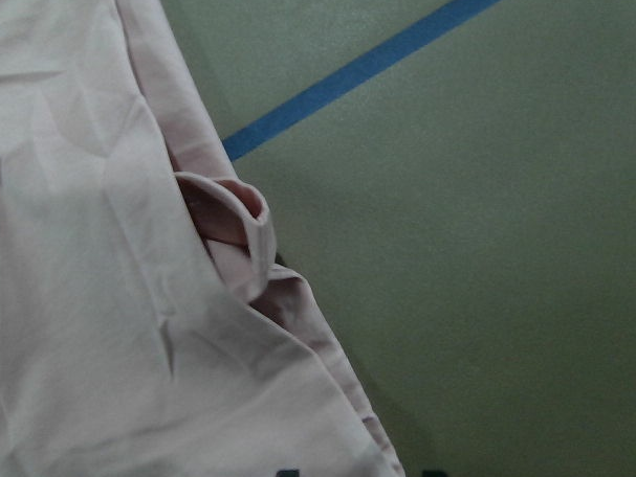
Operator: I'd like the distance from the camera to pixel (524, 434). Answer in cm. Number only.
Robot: 15.2
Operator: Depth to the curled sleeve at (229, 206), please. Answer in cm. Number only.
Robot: 16.6
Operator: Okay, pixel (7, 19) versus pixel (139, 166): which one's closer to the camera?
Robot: pixel (139, 166)
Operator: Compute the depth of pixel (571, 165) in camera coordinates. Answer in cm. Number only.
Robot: 16.4
